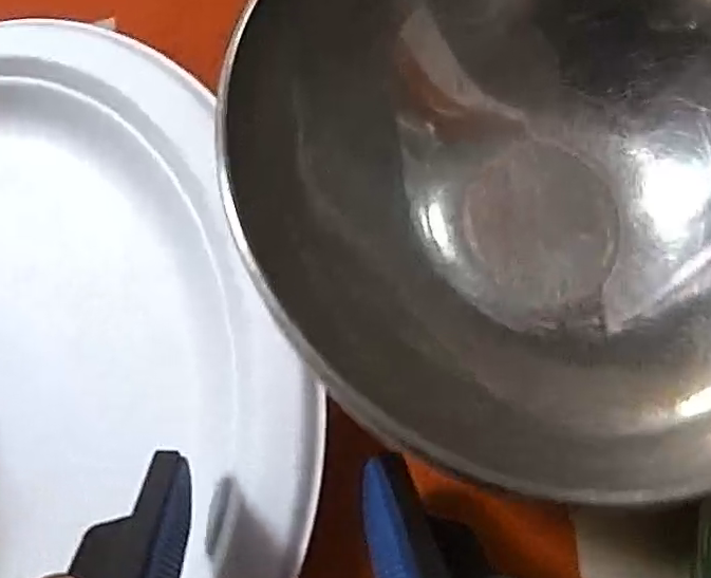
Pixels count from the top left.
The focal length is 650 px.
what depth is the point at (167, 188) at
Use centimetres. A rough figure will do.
15 centimetres

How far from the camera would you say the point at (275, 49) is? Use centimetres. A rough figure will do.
10 centimetres

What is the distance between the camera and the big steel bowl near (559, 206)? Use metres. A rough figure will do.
0.12 metres

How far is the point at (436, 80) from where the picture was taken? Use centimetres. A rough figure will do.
11 centimetres

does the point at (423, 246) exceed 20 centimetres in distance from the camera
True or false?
false

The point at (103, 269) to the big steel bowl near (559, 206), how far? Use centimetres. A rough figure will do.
11 centimetres

